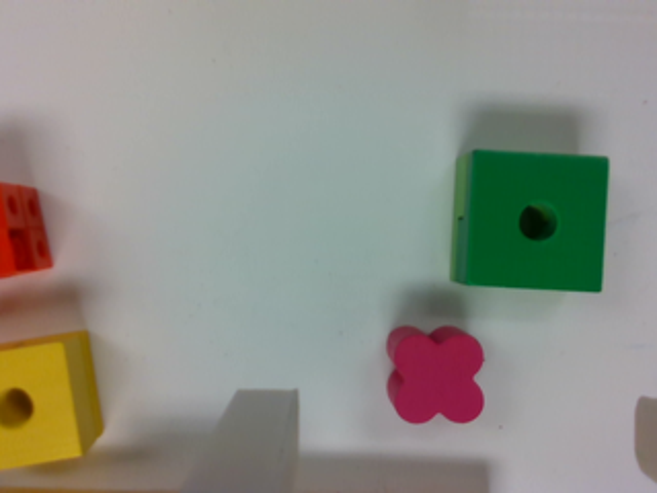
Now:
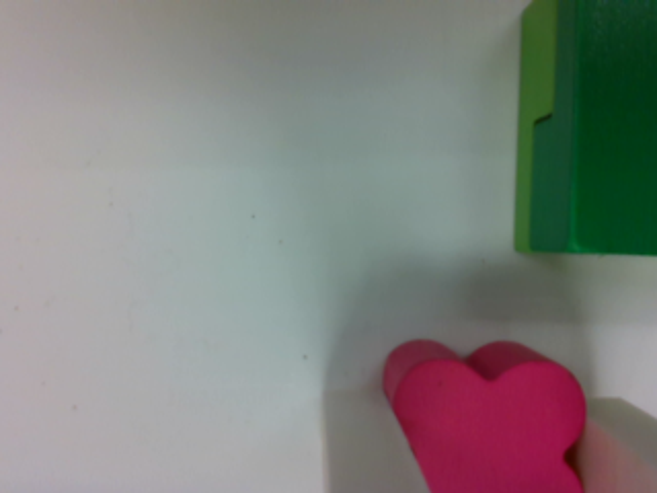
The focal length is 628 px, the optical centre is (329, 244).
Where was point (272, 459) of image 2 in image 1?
[323, 385]
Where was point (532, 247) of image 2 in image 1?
[457, 280]
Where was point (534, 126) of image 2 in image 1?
[458, 220]
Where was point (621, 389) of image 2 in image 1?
[506, 354]
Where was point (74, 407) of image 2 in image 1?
[225, 356]
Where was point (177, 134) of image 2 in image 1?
[279, 220]
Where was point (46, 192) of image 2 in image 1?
[214, 248]
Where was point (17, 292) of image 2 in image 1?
[199, 298]
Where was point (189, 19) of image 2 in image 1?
[286, 163]
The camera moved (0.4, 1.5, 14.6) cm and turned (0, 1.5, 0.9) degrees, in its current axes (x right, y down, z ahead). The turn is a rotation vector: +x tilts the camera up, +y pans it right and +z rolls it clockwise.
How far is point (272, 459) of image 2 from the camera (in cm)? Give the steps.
Match in image 1: (323, 385)
Lens distortion: small
Without the rotation = (323, 385) rotated by (0, -1.5, -0.9) degrees = (309, 385)
Disparity in y = 385 - 459 = -74 px
Pixels from centre = 385 - 244 = 141 px
Depth = (focal length × move down - pixels from centre × move ahead) / disparity = (628 × 1.5 - 141 × 14.6) / (-74) = (942 - 2058.6) / (-74) = -1116.6 / (-74) = 15.1 cm
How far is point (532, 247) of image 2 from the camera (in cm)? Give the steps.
Match in image 1: (457, 280)
Lens distortion: small
Without the rotation = (457, 280) rotated by (0, -1.5, -0.9) degrees = (441, 278)
Disparity in x = 441 - 532 = -91 px
Pixels from centre = 441 - 329 = 112 px
Depth = (focal length × move right - pixels from centre × move ahead) / disparity = (628 × 0.4 - 112 × 14.6) / (-91) = (251.2 - 1635.2) / (-91) = -1384 / (-91) = 15.2 cm
